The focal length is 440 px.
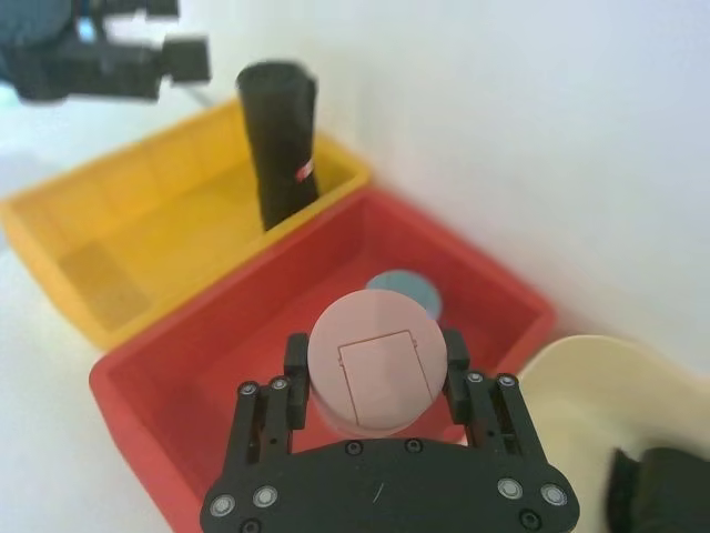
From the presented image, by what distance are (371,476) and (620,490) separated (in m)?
0.249

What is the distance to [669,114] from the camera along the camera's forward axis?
201 mm

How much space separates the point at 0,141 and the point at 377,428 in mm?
552

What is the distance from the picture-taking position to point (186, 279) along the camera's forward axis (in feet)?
1.228

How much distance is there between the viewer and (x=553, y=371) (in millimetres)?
285

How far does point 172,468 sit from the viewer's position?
0.711 ft

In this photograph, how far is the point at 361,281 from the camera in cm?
37.7

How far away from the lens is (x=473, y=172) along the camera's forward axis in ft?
1.008

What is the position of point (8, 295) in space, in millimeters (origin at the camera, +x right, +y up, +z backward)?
(-287, -25, -355)

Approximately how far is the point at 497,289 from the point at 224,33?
375mm

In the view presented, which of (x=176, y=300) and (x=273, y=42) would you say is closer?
(x=176, y=300)

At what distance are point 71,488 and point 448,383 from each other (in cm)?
26.5

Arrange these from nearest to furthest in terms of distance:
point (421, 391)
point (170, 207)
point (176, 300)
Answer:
point (421, 391) → point (176, 300) → point (170, 207)

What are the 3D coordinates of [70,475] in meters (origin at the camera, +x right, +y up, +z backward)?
(-0.185, -0.135, -0.278)

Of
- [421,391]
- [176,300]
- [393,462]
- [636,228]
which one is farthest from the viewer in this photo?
[176,300]

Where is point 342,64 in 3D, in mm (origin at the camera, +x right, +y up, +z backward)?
(-12, 159, -344)

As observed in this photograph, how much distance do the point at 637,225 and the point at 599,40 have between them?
10.1 centimetres

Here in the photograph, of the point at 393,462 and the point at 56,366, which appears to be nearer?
the point at 393,462

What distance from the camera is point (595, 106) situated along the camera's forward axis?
0.741ft

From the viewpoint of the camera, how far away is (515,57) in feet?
0.805

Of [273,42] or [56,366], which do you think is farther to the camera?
[273,42]

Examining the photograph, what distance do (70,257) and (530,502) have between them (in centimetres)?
41.1

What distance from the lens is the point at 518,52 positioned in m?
0.242
